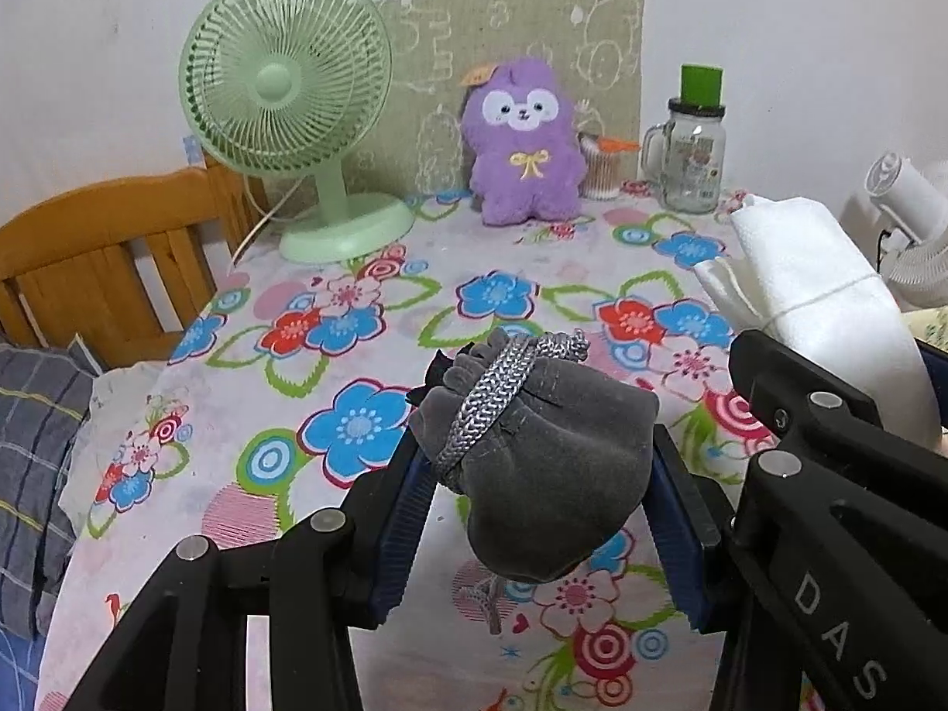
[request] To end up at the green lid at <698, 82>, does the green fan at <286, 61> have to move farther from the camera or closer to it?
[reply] Farther
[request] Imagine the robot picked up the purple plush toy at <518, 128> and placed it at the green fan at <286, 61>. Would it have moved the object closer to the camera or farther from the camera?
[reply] Closer
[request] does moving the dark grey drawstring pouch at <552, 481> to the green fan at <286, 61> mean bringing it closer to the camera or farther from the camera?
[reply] Farther
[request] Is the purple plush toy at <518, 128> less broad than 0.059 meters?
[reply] No
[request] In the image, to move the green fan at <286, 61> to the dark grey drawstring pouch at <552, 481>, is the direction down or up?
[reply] Down
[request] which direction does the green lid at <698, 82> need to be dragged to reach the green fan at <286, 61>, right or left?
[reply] Left
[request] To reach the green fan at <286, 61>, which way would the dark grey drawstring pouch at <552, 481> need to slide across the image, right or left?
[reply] Left
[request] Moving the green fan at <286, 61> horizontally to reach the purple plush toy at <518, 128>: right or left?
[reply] Right
